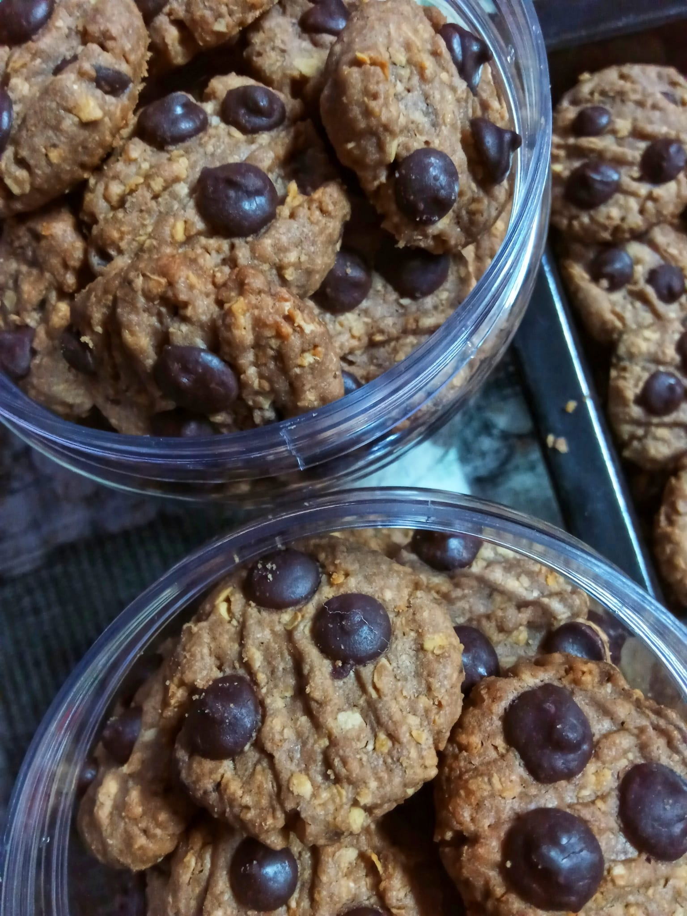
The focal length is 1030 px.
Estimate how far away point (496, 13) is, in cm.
17.8
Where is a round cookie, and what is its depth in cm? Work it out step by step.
Pixel: (314, 691)
Opposite edges: (223, 817), (402, 567)
Apparent size = sqrt((402 - 223)^2 + (817 - 567)^2) = 307 px
True size ≈ 4.2 cm
Distance from the camera = focal length * true size / apparent size = 1030 * 4.2 / 307 = 14.1 cm
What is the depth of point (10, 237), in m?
0.16
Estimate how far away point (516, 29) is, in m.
0.17
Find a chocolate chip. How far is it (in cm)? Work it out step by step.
Pixel: (552, 859)
Opposite edges: (519, 815), (585, 902)
Apparent size = sqrt((585 - 519)^2 + (902 - 815)^2) = 109 px
True size ≈ 1.5 cm
Distance from the camera = focal length * true size / apparent size = 1030 * 1.5 / 109 = 14.2 cm
